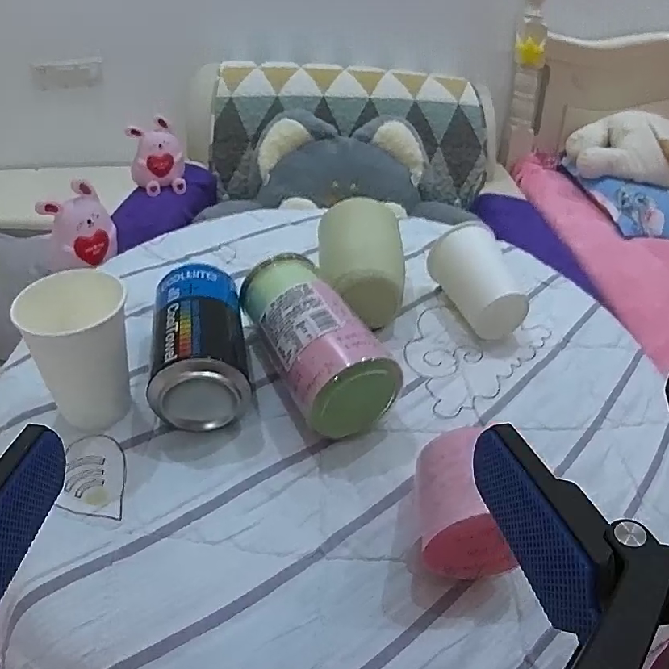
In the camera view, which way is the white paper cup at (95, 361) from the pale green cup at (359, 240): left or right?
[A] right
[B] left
[B]
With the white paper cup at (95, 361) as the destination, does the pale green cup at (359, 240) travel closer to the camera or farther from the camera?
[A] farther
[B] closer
[B]
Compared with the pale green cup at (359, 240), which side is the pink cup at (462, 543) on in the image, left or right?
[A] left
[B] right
[B]
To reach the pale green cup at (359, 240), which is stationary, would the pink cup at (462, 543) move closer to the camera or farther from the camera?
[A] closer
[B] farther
[B]
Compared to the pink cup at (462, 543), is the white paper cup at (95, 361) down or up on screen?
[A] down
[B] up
[B]
